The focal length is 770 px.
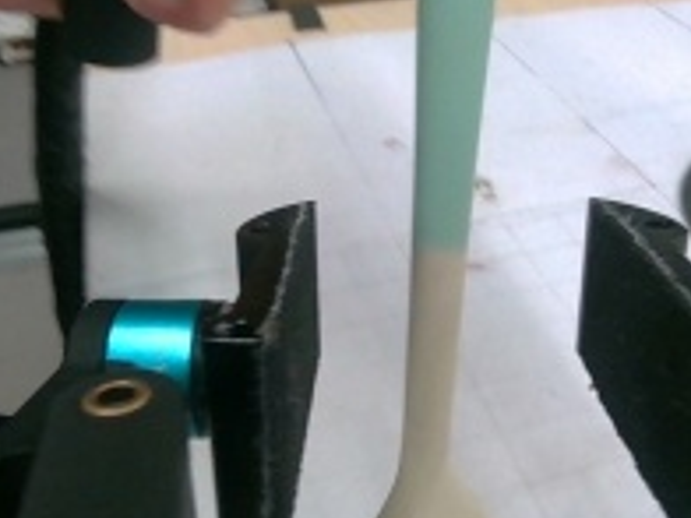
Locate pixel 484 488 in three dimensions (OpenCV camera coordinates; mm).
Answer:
(41, 67, 225)

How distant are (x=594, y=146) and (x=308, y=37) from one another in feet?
0.682

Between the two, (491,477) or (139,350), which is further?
(491,477)

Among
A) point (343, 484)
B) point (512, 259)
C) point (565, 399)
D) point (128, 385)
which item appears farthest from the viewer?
point (512, 259)

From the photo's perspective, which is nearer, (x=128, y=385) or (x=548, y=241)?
(x=128, y=385)

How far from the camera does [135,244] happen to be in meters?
0.316

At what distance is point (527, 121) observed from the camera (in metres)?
0.388

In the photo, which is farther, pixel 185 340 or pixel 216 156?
pixel 216 156

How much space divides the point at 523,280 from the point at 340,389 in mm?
89

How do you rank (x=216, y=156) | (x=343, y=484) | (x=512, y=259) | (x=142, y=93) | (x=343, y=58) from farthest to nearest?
(x=343, y=58), (x=142, y=93), (x=216, y=156), (x=512, y=259), (x=343, y=484)

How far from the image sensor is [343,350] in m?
0.268

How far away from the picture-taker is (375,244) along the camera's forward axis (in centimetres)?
31.4

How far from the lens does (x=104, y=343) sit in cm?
8.3

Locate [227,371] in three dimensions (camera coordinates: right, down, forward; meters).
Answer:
(-0.012, 0.011, 0.077)

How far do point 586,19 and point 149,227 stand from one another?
32.7 centimetres

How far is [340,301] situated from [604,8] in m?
0.337

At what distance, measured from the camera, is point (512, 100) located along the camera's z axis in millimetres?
406

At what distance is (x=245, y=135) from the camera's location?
1.249 feet

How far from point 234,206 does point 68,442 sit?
27.3 cm

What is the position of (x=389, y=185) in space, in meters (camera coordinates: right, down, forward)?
(0.020, -0.034, 0.346)

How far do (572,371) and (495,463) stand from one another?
1.89 inches

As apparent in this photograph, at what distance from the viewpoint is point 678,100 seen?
406 millimetres

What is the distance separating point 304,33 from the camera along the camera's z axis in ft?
1.629
